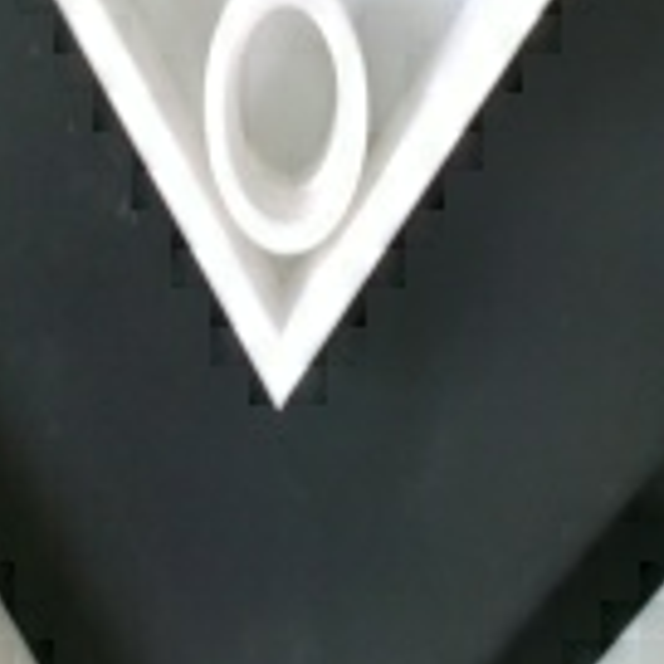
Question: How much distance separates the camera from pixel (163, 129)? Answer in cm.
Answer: That's 15.6 centimetres.

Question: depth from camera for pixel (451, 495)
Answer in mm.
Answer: I'd say 199 millimetres.

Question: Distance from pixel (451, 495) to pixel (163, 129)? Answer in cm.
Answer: That's roughly 9.1 centimetres.

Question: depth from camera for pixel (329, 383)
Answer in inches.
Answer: 7.6 inches, roughly.

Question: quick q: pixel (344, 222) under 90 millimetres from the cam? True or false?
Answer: false

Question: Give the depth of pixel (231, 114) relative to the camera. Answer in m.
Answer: The camera is 0.169 metres from pixel (231, 114).

